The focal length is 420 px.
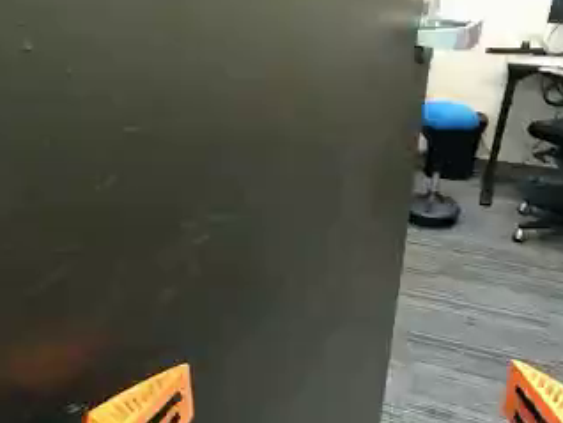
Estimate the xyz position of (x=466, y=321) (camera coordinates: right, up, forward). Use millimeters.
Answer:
(715, -420, 1516)

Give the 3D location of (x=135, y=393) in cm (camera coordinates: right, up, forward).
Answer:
(-5.3, -6.6, 15.3)

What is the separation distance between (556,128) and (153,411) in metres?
2.31

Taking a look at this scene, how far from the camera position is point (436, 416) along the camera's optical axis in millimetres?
1124

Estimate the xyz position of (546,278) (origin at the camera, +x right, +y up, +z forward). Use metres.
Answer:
(1.191, -0.294, 1.743)

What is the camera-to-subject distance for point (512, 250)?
1.99 m

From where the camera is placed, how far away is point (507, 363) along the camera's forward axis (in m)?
1.30

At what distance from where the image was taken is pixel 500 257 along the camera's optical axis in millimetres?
1928

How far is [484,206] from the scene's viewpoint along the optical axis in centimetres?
249.5

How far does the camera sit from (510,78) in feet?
8.10

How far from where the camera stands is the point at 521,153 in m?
2.76

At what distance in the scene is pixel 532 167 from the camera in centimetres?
276.5

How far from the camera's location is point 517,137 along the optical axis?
2.73 meters
